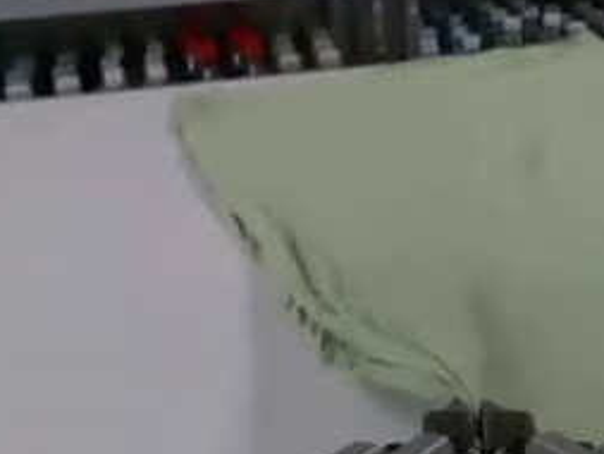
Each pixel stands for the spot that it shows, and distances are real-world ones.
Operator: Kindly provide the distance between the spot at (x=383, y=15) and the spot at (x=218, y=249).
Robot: about 93.4 cm
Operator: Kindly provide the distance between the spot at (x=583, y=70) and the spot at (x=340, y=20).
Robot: about 98.2 cm
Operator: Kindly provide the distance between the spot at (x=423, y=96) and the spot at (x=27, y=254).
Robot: about 30.1 cm
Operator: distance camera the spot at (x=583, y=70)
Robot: about 61.7 cm
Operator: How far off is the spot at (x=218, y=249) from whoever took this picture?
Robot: about 43.2 cm
